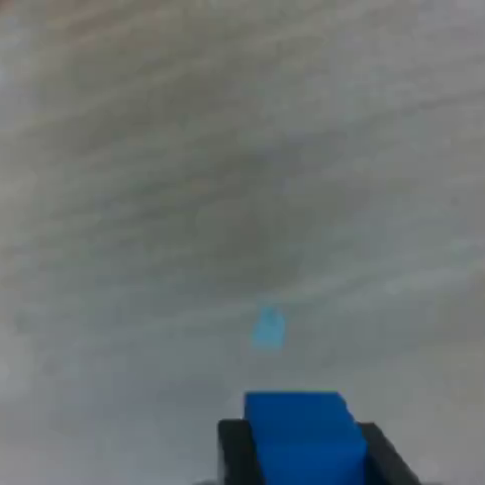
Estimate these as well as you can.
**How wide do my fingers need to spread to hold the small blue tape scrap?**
0.011 m

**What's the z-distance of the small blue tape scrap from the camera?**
0.220 m

